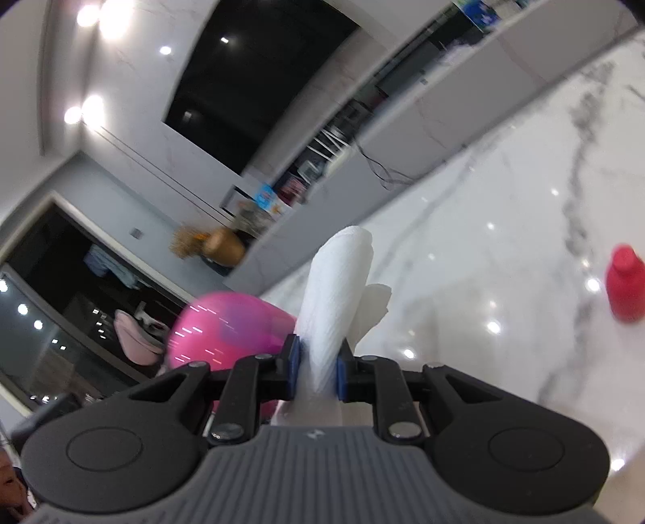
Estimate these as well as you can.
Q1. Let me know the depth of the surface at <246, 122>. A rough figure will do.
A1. 5ft.

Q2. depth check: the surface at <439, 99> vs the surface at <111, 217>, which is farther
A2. The surface at <111, 217>.

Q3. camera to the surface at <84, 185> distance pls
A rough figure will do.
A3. 7ft.

